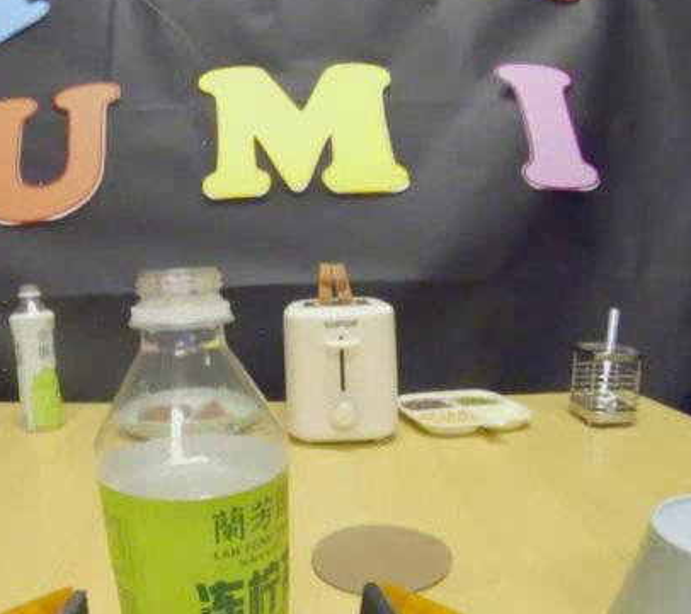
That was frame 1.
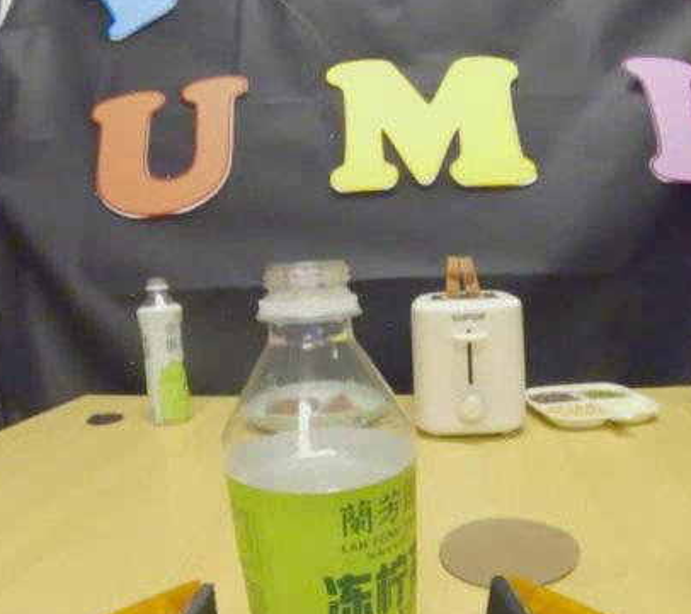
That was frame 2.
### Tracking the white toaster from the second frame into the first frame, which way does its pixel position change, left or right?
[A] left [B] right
A

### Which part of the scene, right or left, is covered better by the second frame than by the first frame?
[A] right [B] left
B

